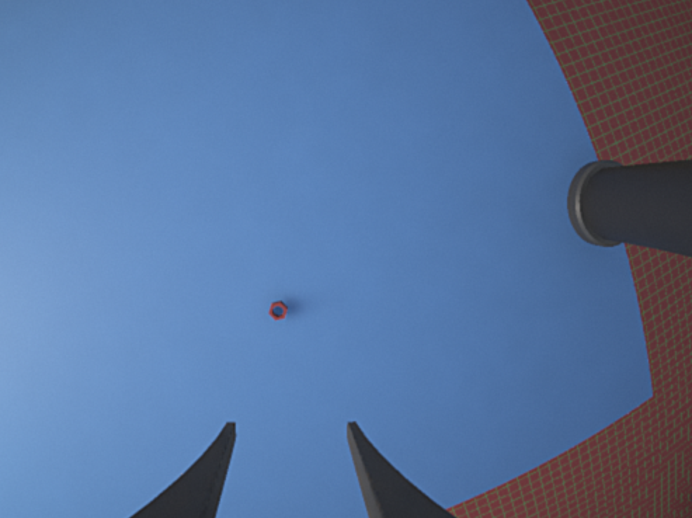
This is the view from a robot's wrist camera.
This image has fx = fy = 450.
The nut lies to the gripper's left.
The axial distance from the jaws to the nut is 27.8 cm.
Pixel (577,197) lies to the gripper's right.
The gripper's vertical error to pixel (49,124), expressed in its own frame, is 19.1 cm up.
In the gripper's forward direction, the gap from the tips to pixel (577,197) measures 23.5 cm.
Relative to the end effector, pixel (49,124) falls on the left.
